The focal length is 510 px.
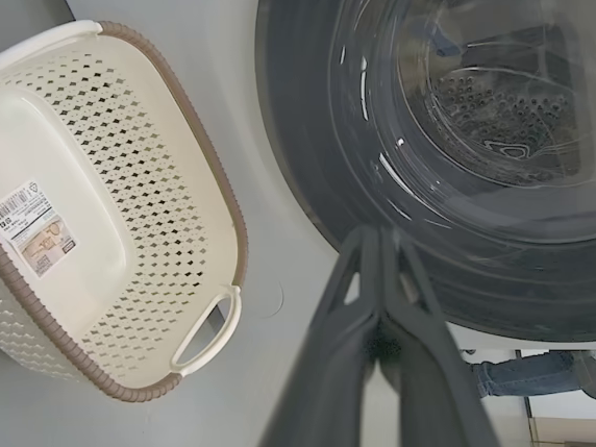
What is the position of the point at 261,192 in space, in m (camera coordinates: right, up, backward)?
(-0.039, 0.033, -0.552)

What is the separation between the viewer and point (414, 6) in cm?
40.0

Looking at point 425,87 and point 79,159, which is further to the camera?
point 79,159

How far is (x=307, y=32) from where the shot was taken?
0.416m

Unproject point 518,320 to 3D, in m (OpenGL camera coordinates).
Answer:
(0.204, -0.092, -0.462)

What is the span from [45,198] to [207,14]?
0.769 feet

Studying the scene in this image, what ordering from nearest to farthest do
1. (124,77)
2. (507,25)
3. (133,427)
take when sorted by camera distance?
(507,25) → (124,77) → (133,427)

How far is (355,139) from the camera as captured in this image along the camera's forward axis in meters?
0.457

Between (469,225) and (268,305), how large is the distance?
0.919ft

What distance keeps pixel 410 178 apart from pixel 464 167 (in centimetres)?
5.3

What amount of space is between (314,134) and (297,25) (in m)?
0.097

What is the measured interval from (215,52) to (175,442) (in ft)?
1.511

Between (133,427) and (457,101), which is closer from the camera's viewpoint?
(457,101)

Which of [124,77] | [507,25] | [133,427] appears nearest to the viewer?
[507,25]

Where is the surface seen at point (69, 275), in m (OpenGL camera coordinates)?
(-0.220, -0.049, -0.535)

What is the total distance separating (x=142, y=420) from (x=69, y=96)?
35.8 cm

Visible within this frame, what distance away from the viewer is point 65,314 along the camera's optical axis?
53.0 centimetres

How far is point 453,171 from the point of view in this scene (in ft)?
1.562

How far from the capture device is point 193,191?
0.549 meters

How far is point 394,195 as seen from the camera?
18.51 inches

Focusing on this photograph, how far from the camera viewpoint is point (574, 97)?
0.390 meters

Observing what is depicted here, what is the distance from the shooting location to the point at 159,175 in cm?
54.9

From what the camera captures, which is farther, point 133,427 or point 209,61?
point 133,427
